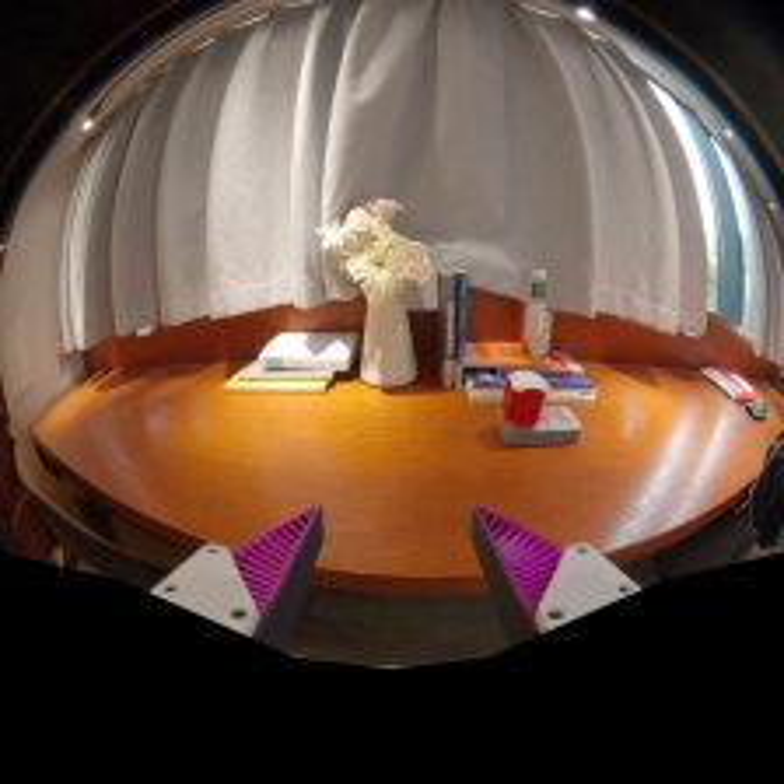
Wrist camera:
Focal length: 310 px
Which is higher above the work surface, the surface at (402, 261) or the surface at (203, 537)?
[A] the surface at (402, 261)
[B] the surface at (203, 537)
[A] the surface at (402, 261)
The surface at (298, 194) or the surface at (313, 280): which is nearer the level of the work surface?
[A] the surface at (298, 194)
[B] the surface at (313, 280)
[B] the surface at (313, 280)
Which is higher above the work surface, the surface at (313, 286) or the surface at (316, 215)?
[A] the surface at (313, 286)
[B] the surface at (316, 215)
[B] the surface at (316, 215)
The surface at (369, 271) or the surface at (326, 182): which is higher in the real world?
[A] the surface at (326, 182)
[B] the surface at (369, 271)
[A] the surface at (326, 182)
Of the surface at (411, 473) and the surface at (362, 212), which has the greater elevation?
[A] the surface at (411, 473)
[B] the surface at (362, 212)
[B] the surface at (362, 212)
